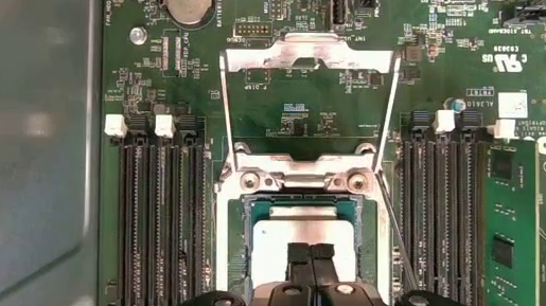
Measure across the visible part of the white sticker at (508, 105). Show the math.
Real size ≈ 1.3 cm
Opposite edges: (498, 105), (527, 105)
Size in pixels = 527 − 498 = 29 px
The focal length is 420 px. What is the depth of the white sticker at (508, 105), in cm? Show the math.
Distance = focal length × real size / size in pixels = 420 × 1.3 / 29 = 18.8 cm
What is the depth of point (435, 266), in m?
0.182
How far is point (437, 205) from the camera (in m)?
0.183
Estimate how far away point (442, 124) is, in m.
0.169
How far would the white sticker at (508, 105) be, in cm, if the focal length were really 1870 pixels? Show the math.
Distance = focal length × real size / size in pixels = 1870 × 1.3 / 29 = 83.8 cm
